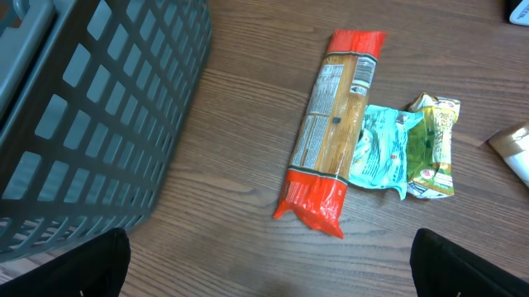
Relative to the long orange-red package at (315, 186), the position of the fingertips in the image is lower.
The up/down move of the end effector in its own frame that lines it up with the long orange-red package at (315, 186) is 11 cm down.
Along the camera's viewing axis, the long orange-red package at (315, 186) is 33 cm out.
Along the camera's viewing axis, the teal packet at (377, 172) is 34 cm out.
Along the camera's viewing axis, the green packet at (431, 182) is 31 cm out.
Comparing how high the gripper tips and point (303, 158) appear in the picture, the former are lower.
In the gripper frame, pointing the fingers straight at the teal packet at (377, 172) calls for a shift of 14 cm to the right and 10 cm down.
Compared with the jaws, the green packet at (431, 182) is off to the right.
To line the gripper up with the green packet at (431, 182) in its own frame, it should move 19 cm to the right and 10 cm down.
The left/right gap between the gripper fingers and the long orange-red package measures 6 cm to the right.
